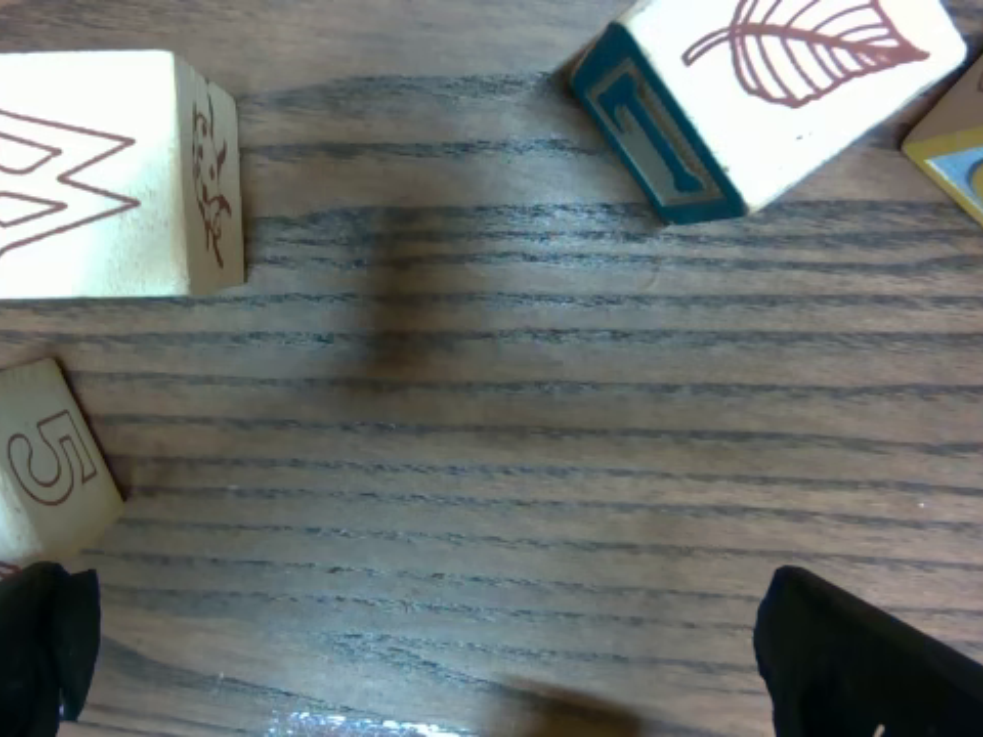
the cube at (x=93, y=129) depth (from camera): 8.2 centimetres
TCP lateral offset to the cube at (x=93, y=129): Left 3.8 centimetres
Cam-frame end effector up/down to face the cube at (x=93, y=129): Up
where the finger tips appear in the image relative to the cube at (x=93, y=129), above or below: Below
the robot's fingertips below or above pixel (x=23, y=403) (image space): Below
